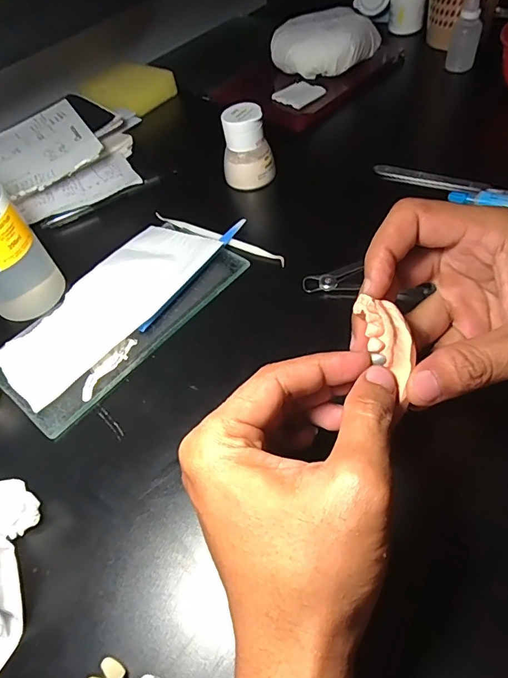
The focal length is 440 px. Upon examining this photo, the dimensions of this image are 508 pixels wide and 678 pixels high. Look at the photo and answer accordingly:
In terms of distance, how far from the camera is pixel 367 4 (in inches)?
23.12

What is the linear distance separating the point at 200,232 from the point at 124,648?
12.26 inches

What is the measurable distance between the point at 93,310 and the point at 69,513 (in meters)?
0.152

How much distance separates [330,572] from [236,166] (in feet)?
1.212

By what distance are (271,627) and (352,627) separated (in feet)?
0.092

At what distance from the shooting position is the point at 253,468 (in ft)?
0.541

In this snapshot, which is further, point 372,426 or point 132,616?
point 132,616

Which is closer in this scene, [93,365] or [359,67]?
[93,365]

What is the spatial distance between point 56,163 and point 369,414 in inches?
16.15

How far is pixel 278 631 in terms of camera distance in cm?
14.2

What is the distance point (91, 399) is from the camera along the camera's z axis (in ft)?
0.998

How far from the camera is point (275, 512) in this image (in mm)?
152

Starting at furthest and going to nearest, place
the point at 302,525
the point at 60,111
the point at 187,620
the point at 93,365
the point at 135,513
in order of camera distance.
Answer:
the point at 60,111 > the point at 93,365 > the point at 135,513 > the point at 187,620 > the point at 302,525

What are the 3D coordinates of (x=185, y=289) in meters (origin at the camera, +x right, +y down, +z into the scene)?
(-0.055, -0.039, 0.354)

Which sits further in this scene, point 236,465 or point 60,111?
point 60,111

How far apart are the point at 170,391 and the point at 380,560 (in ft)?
0.627

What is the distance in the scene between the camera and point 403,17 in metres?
0.574

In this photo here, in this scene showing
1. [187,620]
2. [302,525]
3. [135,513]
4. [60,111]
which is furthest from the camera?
[60,111]

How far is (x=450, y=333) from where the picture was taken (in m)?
0.234

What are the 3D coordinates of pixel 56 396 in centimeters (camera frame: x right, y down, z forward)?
(-13.7, 4.0, 30.3)

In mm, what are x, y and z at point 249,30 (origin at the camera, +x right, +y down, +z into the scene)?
(-6, -470, 686)

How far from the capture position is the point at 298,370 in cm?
19.1

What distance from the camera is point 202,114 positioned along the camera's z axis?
0.586 m
